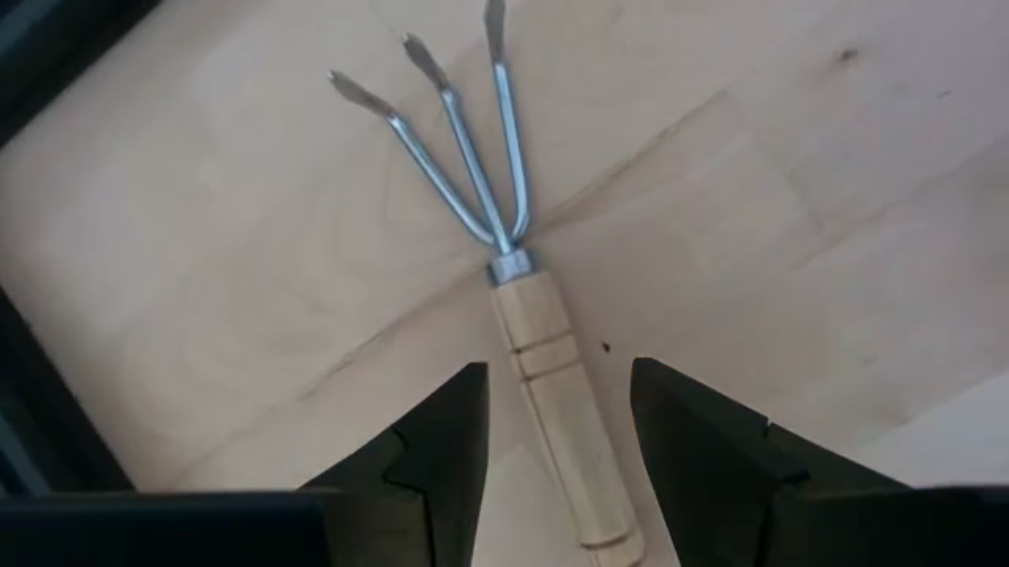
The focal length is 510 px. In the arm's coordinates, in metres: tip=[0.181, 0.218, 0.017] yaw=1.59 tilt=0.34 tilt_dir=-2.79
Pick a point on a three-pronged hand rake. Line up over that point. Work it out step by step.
Three-pronged hand rake: pixel (470, 155)
Spot straight below the gripper: (557, 368)
Error right in the picture ≈ -0.021 m
Error up in the picture ≈ 0.051 m
Picture right, in the arm's axes = (cos(yaw), sin(yaw)) = (cos(1.59), sin(1.59)) = (-0.019, 1.000)
Picture up, in the arm's axes = (-sin(yaw), cos(yaw)) = (-1.000, -0.019)
Move = error right × picture right + error up × picture up = -0.021 × (-0.019, 1.000) + 0.051 × (-1.000, -0.019) = (-0.051, -0.022) m
New position = tip + move = (0.181, 0.218) + (-0.051, -0.022) = (0.130, 0.196) m
Distance to move = √((-0.051)² + (-0.022)²) = 0.056 m
Lined up before moving (within 0.02 m)? 0.056 ≥ 0.02, so no
